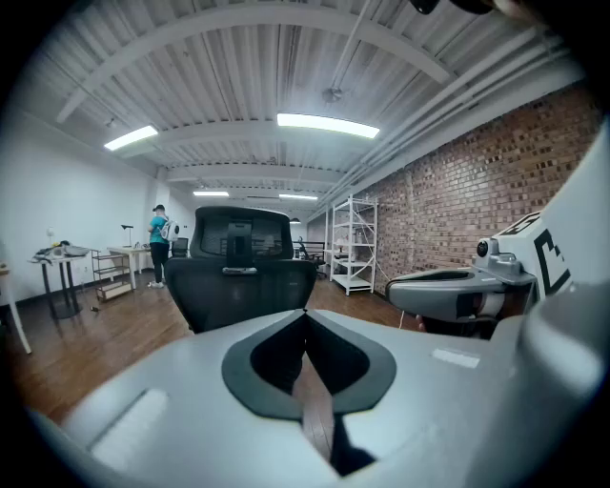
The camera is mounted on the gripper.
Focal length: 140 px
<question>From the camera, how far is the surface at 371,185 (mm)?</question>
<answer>2991 millimeters</answer>
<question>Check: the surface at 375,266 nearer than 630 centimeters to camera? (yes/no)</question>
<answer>Yes</answer>
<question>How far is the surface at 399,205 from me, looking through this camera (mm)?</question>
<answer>2155 millimeters</answer>
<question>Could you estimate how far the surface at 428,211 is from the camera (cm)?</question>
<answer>159.4 centimeters</answer>
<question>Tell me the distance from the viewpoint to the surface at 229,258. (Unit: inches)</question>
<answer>14.2 inches</answer>
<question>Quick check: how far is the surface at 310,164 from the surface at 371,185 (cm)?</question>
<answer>159.7 centimeters</answer>
